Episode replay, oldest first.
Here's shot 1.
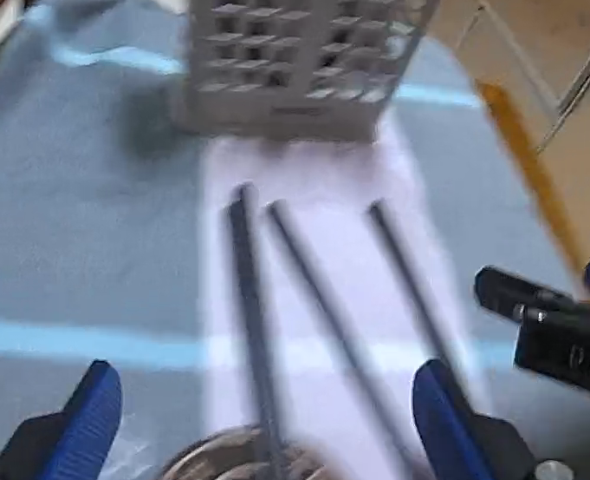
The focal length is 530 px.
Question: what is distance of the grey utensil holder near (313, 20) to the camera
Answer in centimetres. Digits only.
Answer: 26.6

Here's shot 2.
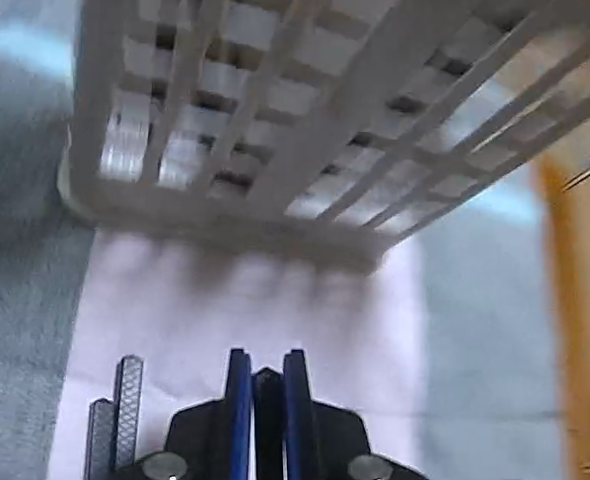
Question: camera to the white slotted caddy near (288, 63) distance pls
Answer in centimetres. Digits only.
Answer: 12.4

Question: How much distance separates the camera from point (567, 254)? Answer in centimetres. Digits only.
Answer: 28.3

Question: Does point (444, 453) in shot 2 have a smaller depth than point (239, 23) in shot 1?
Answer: Yes

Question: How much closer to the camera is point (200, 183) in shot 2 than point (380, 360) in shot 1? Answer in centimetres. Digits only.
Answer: 7.1

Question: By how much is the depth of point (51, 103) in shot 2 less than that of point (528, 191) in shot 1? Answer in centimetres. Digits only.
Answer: 16.8

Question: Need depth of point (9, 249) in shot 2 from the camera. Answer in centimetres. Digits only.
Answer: 15.5

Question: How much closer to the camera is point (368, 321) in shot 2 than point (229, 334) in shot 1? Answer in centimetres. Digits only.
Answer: 3.4

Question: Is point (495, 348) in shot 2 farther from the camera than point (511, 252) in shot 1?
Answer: No

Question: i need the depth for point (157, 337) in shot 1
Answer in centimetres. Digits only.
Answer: 22.4

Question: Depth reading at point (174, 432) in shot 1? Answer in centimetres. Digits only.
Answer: 20.0

